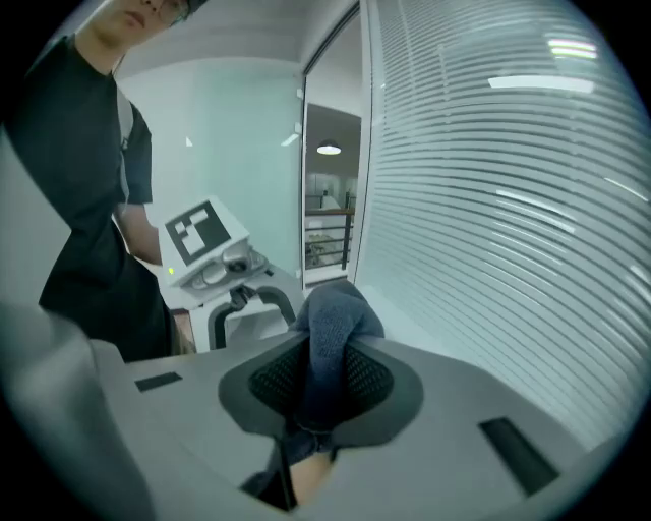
Query: Using depth, how far is the surface at column 390, row 167 from the surface at column 300, row 171? (in feet) A rough figure will do. Don't use digits.
Result: three feet
Query: Estimate depth: the surface at column 326, row 268. (in feet) A rough figure will do. Don't use digits.
Result: seven feet
Query: Depth of the surface at column 454, row 262 from the viewer? (in feet) A rough figure will do. Don't use digits.
Result: one foot
Query: Distance of the surface at column 273, row 217 from the lens? (in feet) A rough figure will do. Don't use digits.
Result: four feet
Query: Okay, the cloth at column 332, row 326 versus the surface at column 265, row 205: which one's closer to the camera?
Result: the cloth at column 332, row 326
Query: From the camera, how far is the surface at column 293, row 240? (in feet) A rough figure will do. Don't use digits.
Result: five feet
Query: What's the camera depth reading for the surface at column 300, row 171? (in feet) A rough figure will do. Don't use digits.
Result: four feet
